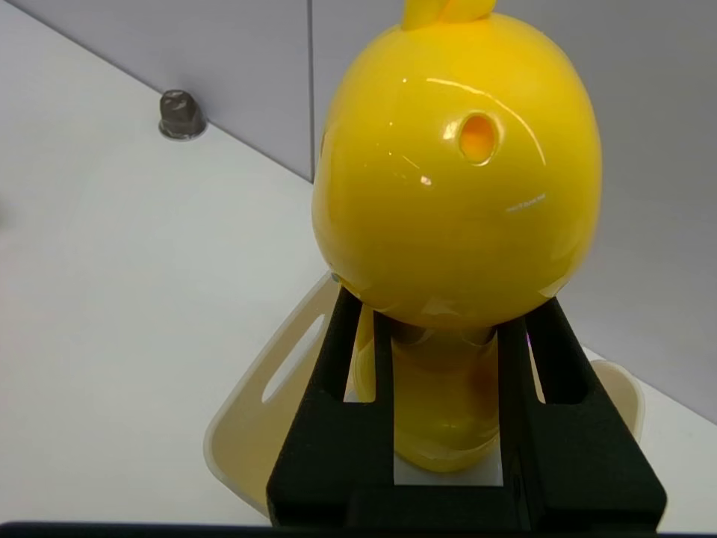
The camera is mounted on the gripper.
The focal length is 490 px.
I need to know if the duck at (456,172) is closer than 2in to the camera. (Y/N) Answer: N
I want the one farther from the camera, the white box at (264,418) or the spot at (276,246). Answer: the spot at (276,246)
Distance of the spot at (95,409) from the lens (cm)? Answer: approx. 27cm
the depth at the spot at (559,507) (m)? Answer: approx. 0.06m
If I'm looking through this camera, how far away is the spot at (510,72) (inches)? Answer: approx. 3in
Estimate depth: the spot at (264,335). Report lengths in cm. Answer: approx. 30cm
